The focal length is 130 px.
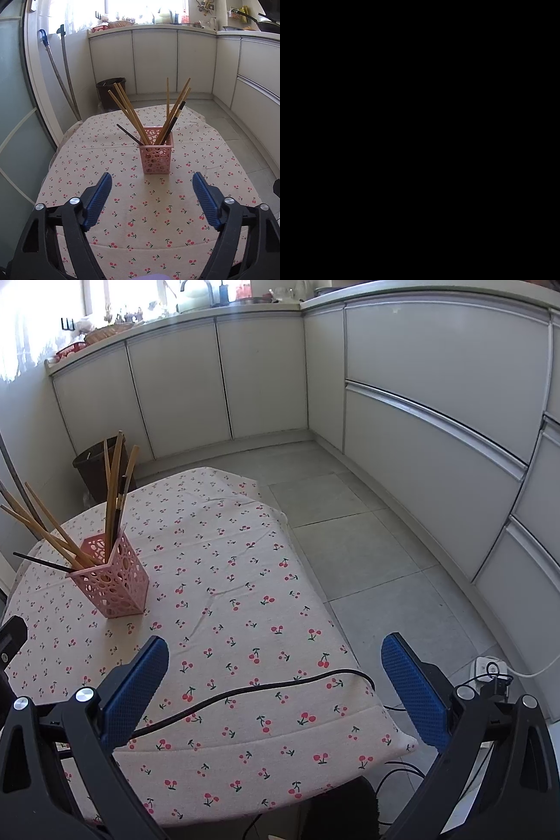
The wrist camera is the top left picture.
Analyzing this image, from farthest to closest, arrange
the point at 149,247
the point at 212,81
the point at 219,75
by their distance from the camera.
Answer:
the point at 212,81, the point at 219,75, the point at 149,247

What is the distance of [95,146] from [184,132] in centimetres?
32.2

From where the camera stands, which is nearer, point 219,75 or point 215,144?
point 215,144

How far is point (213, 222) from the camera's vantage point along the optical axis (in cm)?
6.2

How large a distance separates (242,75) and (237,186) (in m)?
0.893

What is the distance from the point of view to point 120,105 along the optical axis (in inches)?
9.59

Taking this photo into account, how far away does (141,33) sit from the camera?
2.969ft

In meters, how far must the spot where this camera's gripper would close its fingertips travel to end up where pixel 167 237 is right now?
0.184

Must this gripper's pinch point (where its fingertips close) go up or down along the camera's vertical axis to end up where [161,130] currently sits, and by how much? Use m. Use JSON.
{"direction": "up", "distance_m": 0.059}

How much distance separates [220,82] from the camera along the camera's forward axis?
3.370 ft

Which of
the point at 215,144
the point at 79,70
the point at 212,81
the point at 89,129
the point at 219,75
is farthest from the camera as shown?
the point at 212,81

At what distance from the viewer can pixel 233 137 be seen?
80.3 centimetres

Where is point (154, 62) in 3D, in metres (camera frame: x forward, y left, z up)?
(1.090, -0.115, 0.719)

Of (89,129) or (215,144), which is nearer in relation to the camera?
(215,144)

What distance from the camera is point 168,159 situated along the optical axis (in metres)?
0.302

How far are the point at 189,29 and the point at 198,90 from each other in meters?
0.662

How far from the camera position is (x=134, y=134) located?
0.475 m

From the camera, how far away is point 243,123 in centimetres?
79.6

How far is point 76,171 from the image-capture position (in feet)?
1.222

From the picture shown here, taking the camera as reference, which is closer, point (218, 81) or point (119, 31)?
point (119, 31)

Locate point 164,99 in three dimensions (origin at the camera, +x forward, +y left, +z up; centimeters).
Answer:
(133.9, -24.9, 42.3)

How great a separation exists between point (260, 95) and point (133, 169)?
0.870 m

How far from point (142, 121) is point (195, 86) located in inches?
39.64

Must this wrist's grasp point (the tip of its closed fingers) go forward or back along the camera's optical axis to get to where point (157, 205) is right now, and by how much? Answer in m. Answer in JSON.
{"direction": "forward", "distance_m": 0.143}

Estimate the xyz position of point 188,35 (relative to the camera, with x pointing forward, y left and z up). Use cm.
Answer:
(87.9, -41.6, 97.1)

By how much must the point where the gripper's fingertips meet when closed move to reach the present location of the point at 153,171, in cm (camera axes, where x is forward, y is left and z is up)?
(20.9, -2.1, -4.7)

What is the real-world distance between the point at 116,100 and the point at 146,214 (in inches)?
9.57
